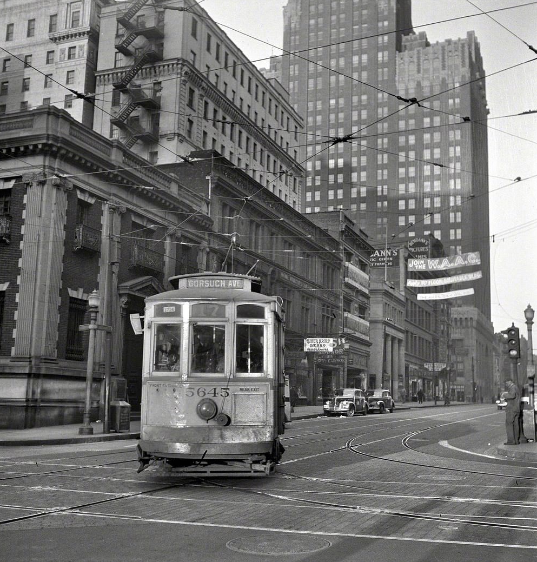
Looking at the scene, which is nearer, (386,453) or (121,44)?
(386,453)

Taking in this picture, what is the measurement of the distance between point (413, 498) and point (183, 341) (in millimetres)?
4211

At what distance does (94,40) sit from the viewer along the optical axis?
51.5m

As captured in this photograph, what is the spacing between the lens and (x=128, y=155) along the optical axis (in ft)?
99.7

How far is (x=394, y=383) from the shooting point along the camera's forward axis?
7670 centimetres

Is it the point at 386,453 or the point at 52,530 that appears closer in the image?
the point at 52,530

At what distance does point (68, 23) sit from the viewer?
2033 inches

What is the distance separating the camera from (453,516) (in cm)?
817

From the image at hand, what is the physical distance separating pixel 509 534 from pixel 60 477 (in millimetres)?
7397

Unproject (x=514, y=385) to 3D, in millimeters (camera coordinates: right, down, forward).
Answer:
(6661, 2840, 17957)

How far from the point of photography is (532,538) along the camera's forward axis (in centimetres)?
699

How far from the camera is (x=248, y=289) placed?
11.7 meters

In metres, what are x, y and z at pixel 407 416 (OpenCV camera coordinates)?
(8.37, 8.14, 39.94)

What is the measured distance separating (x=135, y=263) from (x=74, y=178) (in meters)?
4.99

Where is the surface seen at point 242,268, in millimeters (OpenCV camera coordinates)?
(-1640, -820, 41905)

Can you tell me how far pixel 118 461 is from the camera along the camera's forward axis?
1377 centimetres

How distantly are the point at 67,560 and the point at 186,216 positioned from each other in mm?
29729

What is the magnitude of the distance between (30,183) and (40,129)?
216 centimetres

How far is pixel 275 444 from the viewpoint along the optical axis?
11025 mm

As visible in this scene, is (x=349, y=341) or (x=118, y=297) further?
(x=349, y=341)

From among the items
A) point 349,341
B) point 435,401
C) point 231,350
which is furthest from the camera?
point 435,401

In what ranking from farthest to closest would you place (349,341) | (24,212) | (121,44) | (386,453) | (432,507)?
1. (349,341)
2. (121,44)
3. (24,212)
4. (386,453)
5. (432,507)

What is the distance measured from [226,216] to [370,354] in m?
34.9
